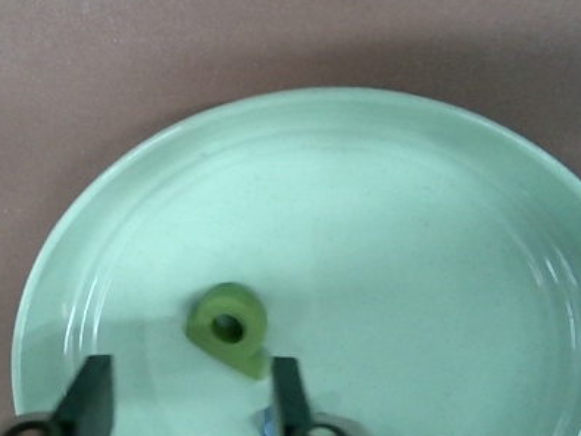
Ignoring sideways offset, the green plate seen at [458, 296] is ahead of the fingertips along the gripper's pointing direction by 0.026 m.
From the wrist cam's viewpoint, getting the tool on the green plate means going up.
Relative to my fingers, the green plate is on my right.
